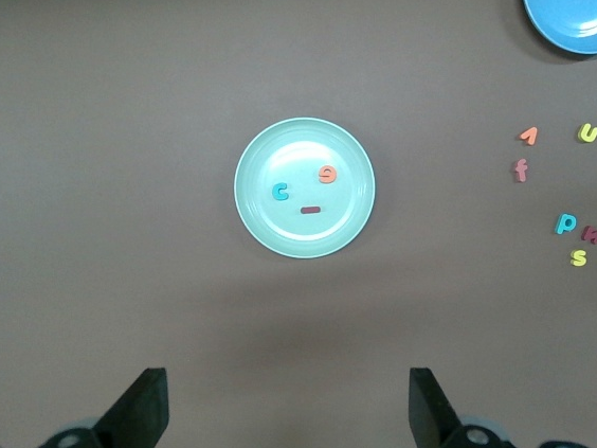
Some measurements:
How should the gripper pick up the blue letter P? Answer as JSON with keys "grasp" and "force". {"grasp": "pinch it by opposite edges from above", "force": "gentle"}
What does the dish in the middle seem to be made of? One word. Plastic
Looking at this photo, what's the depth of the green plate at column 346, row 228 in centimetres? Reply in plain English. I'd estimate 59.0cm.
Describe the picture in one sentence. A teal plate holding three small colourful pieces sits on a plain grey-brown surface, with more colourful letters and part of a blue plate to the right and dark gripper fingers at the bottom.
